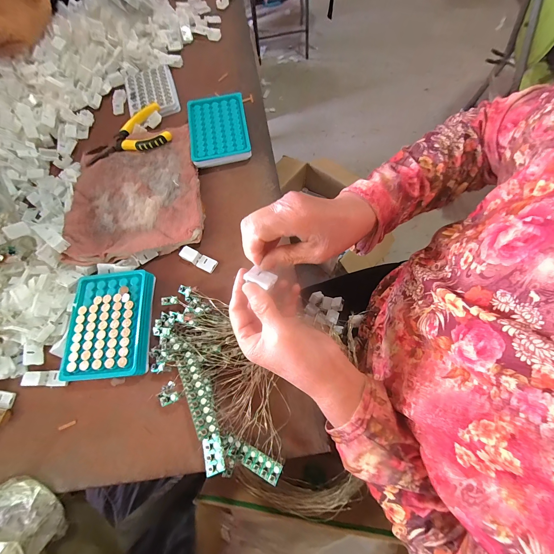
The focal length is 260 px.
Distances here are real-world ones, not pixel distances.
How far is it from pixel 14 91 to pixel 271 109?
49.71 inches

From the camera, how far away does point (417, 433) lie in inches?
8.86

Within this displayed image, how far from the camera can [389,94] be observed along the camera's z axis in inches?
57.84

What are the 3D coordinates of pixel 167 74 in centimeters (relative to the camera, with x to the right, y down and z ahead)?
(-21.6, -40.0, 51.6)

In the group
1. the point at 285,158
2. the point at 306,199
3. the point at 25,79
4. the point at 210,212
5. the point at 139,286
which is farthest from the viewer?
the point at 285,158

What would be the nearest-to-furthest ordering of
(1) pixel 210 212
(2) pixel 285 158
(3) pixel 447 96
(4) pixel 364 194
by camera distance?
(4) pixel 364 194
(1) pixel 210 212
(2) pixel 285 158
(3) pixel 447 96

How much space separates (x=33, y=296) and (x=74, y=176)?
21.3cm

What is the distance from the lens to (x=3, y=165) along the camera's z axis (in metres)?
0.44

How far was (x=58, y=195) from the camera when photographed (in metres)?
0.44

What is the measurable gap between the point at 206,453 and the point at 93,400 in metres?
0.18

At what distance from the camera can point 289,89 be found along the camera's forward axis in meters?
1.47

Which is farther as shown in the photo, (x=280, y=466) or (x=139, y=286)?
(x=139, y=286)

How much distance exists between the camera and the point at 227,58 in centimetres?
52.9

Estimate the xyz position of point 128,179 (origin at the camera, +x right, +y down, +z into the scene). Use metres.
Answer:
(-0.244, -0.160, 0.427)

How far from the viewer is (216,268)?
1.215ft

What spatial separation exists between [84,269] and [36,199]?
18.9 centimetres

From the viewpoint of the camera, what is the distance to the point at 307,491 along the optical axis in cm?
47.3

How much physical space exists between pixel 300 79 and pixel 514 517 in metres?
1.84

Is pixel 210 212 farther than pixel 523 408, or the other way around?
pixel 210 212

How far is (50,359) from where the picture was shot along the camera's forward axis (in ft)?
1.16

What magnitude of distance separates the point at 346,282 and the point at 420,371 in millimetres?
332

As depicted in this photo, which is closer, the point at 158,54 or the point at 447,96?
the point at 158,54

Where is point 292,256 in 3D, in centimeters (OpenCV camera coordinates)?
(1.4, -1.9, 23.5)
